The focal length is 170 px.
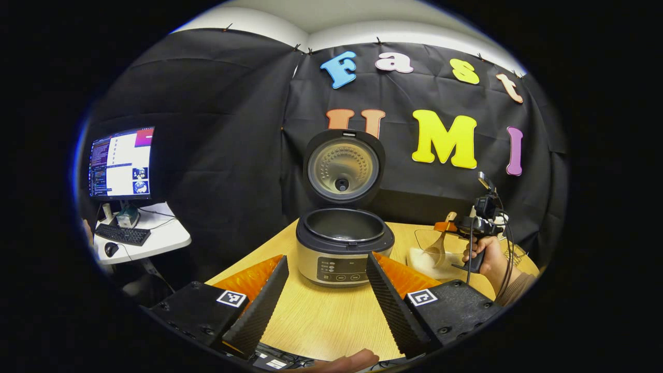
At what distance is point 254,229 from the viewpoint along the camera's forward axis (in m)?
0.88

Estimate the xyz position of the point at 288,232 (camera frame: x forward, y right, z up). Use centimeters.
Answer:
(56.1, -15.2, -18.3)

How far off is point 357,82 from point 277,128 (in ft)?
1.82

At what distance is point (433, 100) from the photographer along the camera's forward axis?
0.56 metres

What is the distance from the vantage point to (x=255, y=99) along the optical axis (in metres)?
0.73

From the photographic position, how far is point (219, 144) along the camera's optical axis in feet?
2.20

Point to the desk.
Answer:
(321, 316)

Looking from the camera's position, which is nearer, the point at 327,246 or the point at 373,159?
the point at 327,246

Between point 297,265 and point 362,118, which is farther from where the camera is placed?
point 362,118

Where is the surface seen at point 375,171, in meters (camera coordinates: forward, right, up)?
(0.418, 0.118, 0.049)

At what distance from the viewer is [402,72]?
60.0cm

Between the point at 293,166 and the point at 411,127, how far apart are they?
655 millimetres

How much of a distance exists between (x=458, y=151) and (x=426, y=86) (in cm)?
40.2

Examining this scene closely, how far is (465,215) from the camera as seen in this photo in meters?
0.58

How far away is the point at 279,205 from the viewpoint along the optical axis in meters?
0.98

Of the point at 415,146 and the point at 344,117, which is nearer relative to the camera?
the point at 415,146

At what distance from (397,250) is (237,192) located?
0.81 meters

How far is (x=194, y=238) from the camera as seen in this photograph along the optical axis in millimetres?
624
